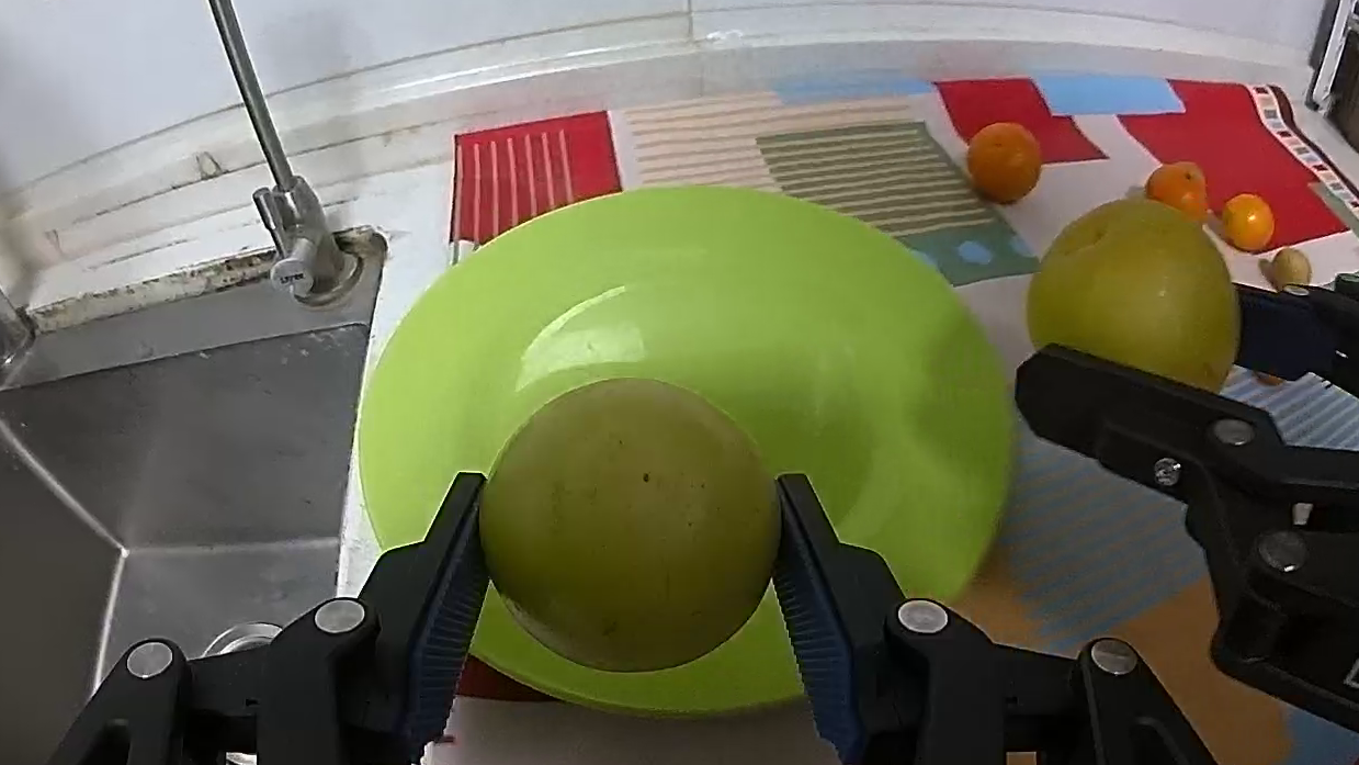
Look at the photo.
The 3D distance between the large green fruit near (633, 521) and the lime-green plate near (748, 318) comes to 17.9 cm.
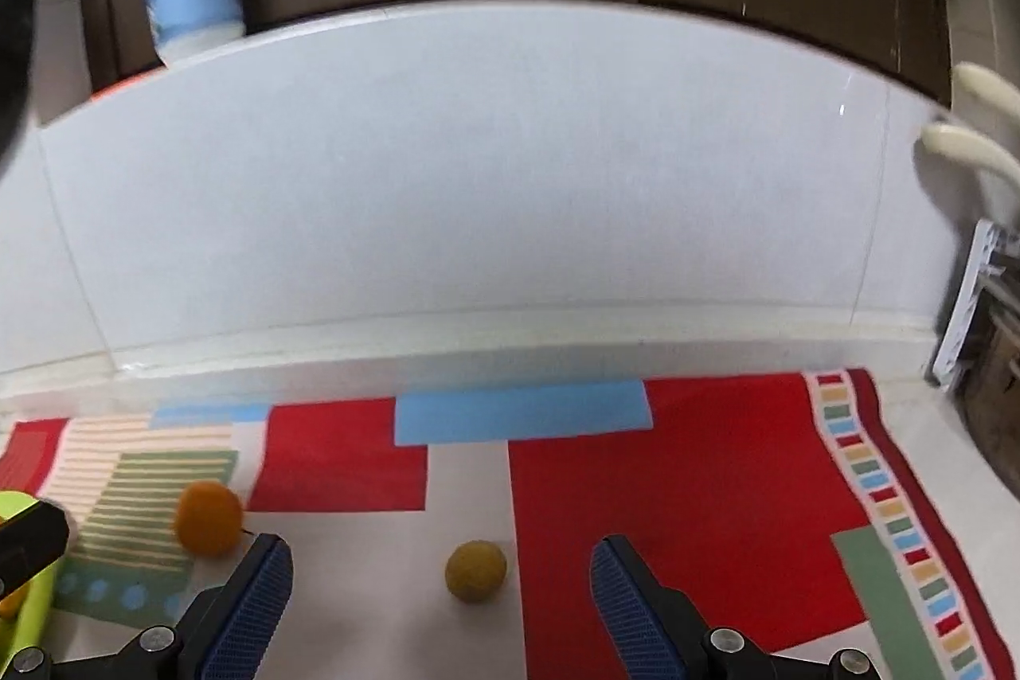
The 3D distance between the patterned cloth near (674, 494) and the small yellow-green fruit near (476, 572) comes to 11.8 cm.
